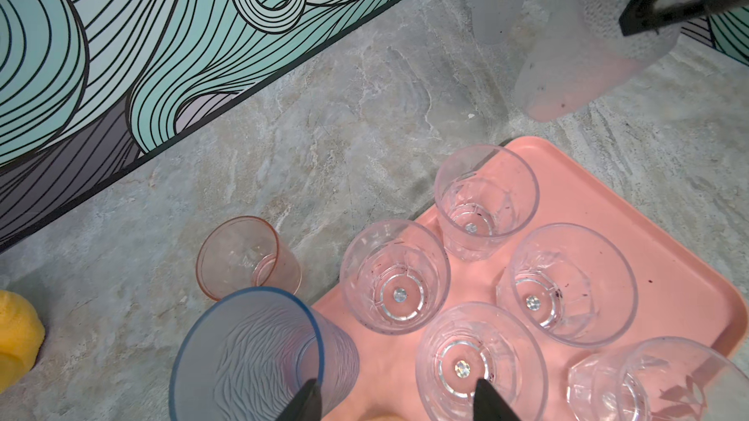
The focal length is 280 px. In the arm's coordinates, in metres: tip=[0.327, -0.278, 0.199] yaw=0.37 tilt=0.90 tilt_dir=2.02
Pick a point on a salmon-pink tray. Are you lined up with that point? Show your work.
Salmon-pink tray: at (679, 271)
Going straight down, the gripper lands at: (415, 377)
Error right in the image: about 0.265 m
Error up in the image: about 0.086 m
Image right, in the arm's axes = (cos(yaw), sin(yaw)) = (cos(0.37), sin(0.37)) = (0.932, 0.362)
Image up, in the arm's axes = (-sin(yaw), cos(yaw)) = (-0.362, 0.932)
Move = error right * image right + error up * image up = 0.265 * (0.932, 0.362) + 0.086 * (-0.362, 0.932) = (0.216, 0.176) m
New position = tip + move = (0.327, -0.278) + (0.216, 0.176) = (0.543, -0.102) m
Length of the move = sqrt(0.216^2 + 0.176^2) = 0.279 m
Lined up (within 0.02 m)? 0.279 >= 0.02, so no
